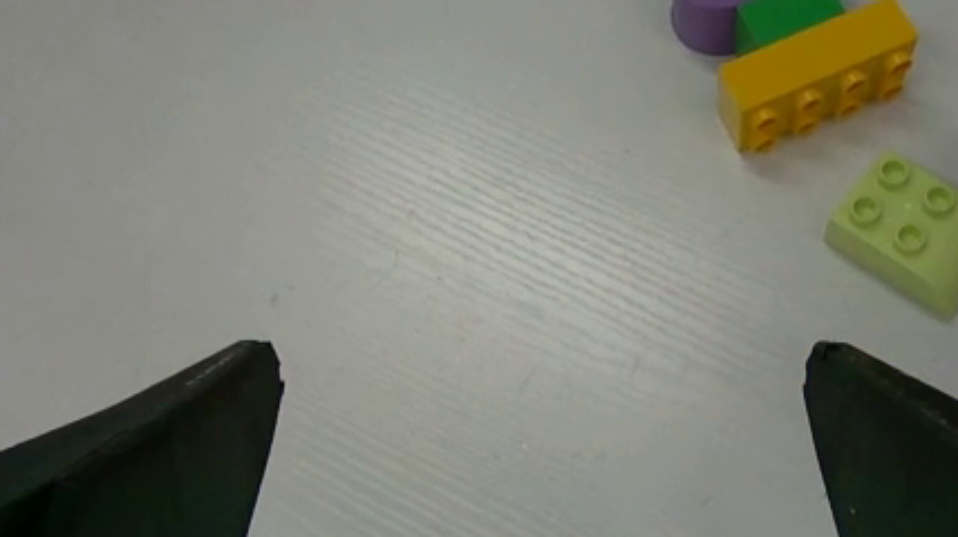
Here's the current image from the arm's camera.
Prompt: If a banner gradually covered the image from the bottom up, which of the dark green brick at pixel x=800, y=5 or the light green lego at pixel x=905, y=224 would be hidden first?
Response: The light green lego.

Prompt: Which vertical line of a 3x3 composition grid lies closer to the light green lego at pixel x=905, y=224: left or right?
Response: Right.

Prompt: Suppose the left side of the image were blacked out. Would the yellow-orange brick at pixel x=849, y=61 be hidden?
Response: No.

